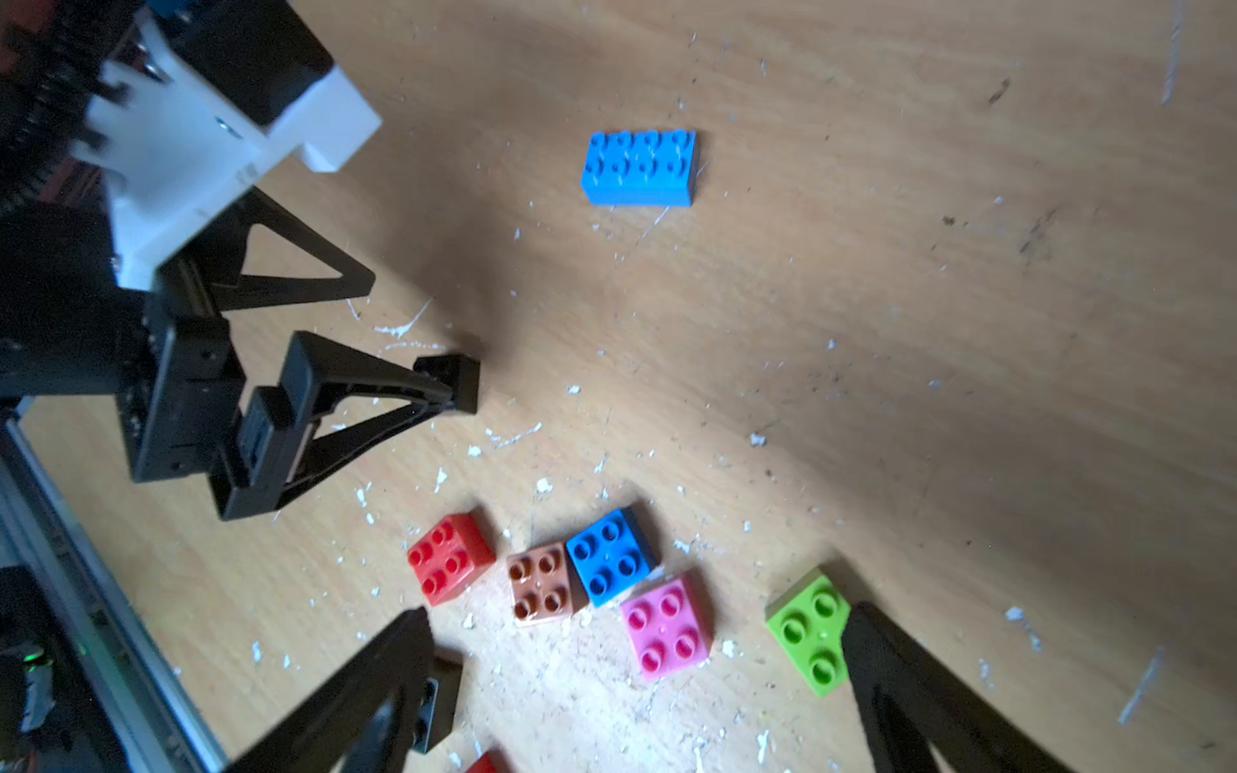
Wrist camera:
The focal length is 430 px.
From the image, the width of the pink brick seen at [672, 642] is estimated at 1.2 in.
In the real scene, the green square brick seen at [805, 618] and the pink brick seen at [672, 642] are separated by 2.2 in, point to point.
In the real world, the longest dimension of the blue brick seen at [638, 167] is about 2.5 in.
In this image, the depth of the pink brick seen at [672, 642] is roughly 7.4 in.
